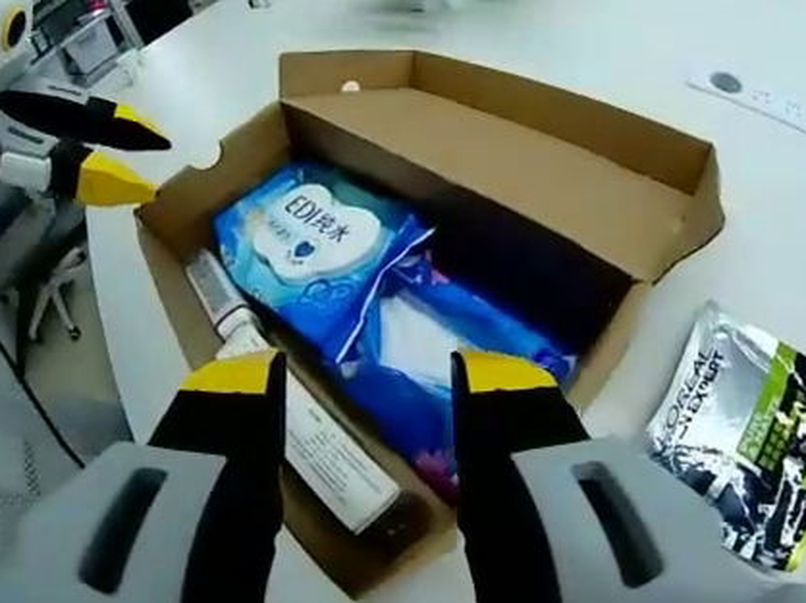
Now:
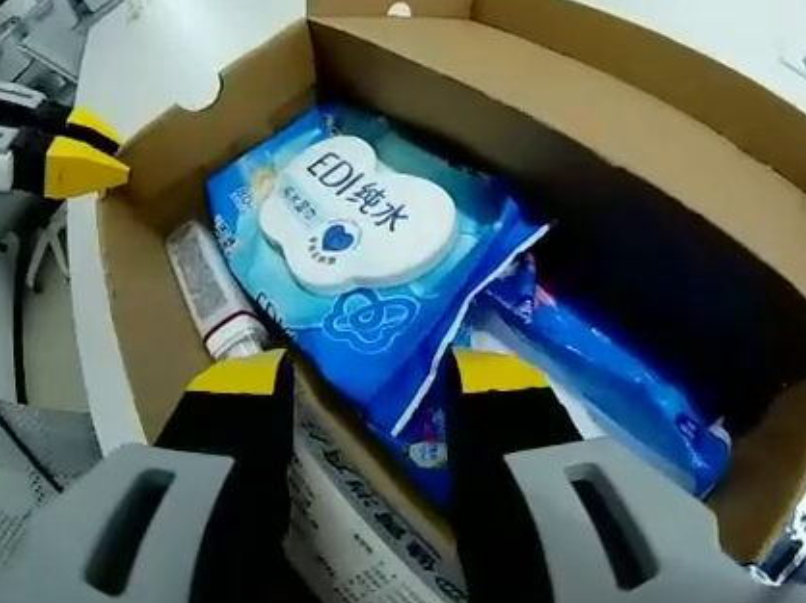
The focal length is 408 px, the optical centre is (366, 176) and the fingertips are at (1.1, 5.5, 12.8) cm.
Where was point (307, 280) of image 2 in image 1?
[285, 276]
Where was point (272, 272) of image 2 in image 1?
[262, 276]
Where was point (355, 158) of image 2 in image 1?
[317, 199]
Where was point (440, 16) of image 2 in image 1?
[384, 87]
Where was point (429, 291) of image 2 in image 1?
[362, 277]
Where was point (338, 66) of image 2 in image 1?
[305, 134]
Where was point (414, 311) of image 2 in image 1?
[353, 289]
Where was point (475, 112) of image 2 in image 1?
[393, 164]
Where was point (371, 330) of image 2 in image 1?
[325, 301]
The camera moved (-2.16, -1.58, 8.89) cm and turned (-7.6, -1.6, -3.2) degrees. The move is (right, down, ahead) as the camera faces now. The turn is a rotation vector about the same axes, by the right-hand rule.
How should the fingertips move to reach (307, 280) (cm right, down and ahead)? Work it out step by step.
In image 1: (285, 276)
Lens distortion: small
Without the rotation = (285, 276) rotated by (7.6, 1.6, 3.2) degrees = (295, 216)
Shift in y = 216 - 280 = -64 px
Pixels from centre = 216 - 176 = 40 px
Depth = (focal length * move down - pixels from centre * move ahead) / shift = (408 * (-1.58) - 40 * 8.89) / (-64) = (-644.64 - 355.6) / (-64) = -1000.24 / (-64) = 15.6 cm
Right of the camera = (x - centre x) * depth / focal length = (307 - 366) * 15.6 / 408 = -2.3 cm
Down from the camera = (y - centre y) * depth / focal length = (280 - 176) * 15.6 / 408 = 4.0 cm
Offset = (right, down, depth) - fingertips = (-2.3, 4.0, 15.6) - (1.1, 5.5, 12.8) = (-3.4, -1.5, 2.8) cm
Between the fingers? no
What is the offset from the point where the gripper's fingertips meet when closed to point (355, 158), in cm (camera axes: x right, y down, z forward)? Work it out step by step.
In image 1: (317, 199)
Lens distortion: small
Without the rotation = (317, 199) rotated by (7.6, 1.6, 3.2) degrees = (329, 142)
Shift in x = 329 - 355 = -26 px
Pixels from centre = 329 - 366 = -37 px
Depth = (focal length * move right - pixels from centre * move ahead) / shift = (408 * (-2.16) - (-37) * 8.89) / (-26) = (-881.28 - (-328.93)) / (-26) = -552.35 / (-26) = 21.2 cm
Right of the camera = (x - centre x) * depth / focal length = (355 - 366) * 21.2 / 408 = -0.6 cm
Down from the camera = (y - centre y) * depth / focal length = (158 - 176) * 21.2 / 408 = -0.9 cm
Offset = (right, down, depth) - fingertips = (-0.6, -0.9, 21.2) - (1.1, 5.5, 12.8) = (-1.7, -6.4, 8.4) cm
Between the fingers? no
